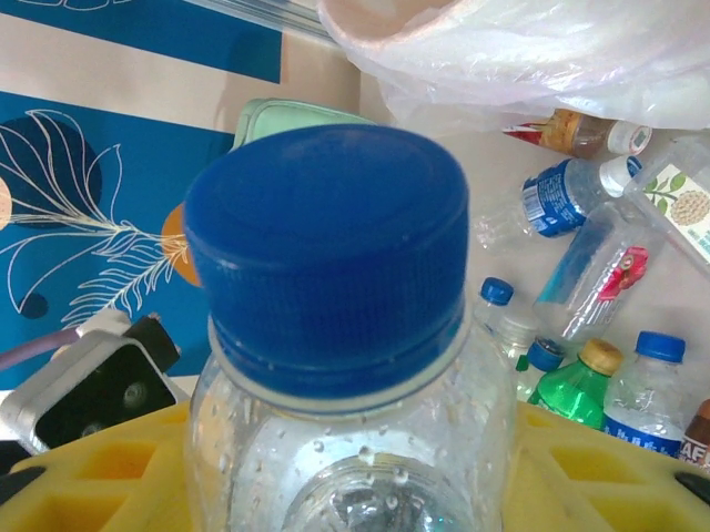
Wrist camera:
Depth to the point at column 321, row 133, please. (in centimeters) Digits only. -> 7.2
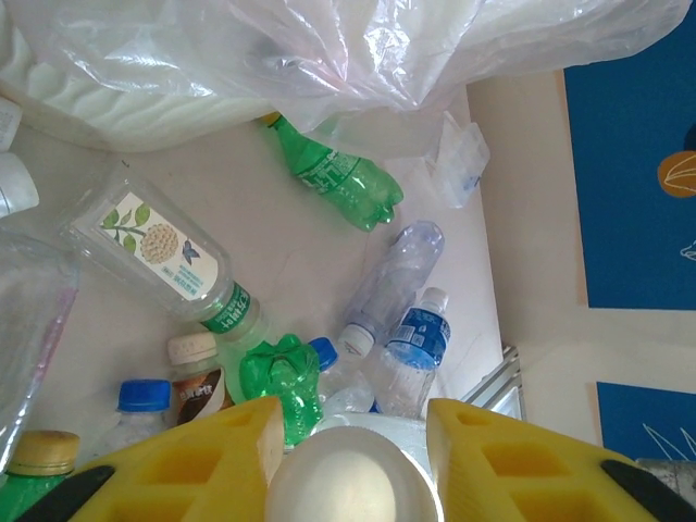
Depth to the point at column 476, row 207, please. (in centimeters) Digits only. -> 68.0
